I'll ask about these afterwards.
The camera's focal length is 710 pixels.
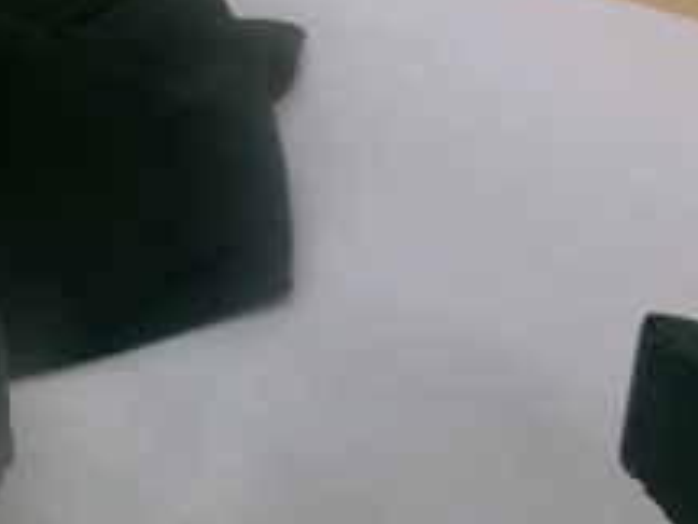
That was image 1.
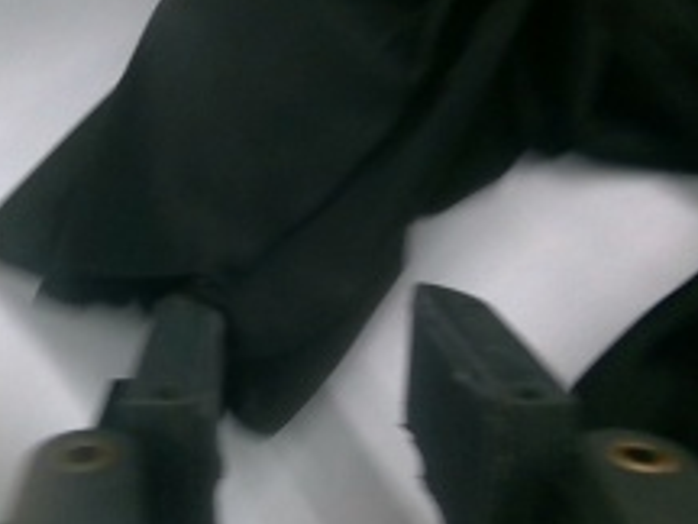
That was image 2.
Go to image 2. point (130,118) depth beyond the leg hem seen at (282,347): 3.0 centimeters
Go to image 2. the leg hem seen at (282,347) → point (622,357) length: 6.1 centimeters
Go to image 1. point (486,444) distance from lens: 15.5 centimeters
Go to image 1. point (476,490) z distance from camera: 14.7 centimeters
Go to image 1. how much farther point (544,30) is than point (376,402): 15.2 centimeters
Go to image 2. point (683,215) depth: 17.1 centimeters
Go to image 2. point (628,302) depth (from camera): 15.7 centimeters
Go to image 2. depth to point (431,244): 16.3 centimeters
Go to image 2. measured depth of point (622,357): 13.3 centimeters
